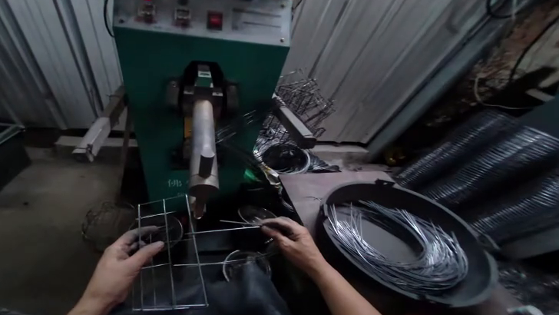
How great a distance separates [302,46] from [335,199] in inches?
35.09

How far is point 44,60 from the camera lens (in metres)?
0.870

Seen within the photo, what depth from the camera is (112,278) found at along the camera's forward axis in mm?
258

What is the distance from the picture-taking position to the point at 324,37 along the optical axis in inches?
45.27

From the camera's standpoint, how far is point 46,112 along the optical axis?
1046 millimetres

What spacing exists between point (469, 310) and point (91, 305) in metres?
0.759

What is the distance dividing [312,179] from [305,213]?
7.69 inches

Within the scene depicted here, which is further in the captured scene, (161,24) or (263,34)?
(263,34)

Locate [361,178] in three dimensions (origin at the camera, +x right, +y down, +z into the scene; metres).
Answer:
(0.288, 0.106, 0.972)

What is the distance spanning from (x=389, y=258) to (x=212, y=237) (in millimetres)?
620

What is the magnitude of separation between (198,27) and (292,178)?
24.55 inches

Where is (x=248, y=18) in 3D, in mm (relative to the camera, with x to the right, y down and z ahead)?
(-66, -367, 502)

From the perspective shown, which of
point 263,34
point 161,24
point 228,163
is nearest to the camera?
point 161,24

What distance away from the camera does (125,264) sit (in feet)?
0.901

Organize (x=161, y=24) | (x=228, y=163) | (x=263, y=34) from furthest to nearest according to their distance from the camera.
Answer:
(x=228, y=163)
(x=263, y=34)
(x=161, y=24)

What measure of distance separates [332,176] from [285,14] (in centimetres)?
65.5

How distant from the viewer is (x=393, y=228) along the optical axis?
0.757m

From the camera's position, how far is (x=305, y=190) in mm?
818

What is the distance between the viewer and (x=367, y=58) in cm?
132.5

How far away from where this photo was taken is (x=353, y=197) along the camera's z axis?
806 mm

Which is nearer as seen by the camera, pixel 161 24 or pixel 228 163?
pixel 161 24

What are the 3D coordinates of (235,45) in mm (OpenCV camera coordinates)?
(-92, -303, 503)
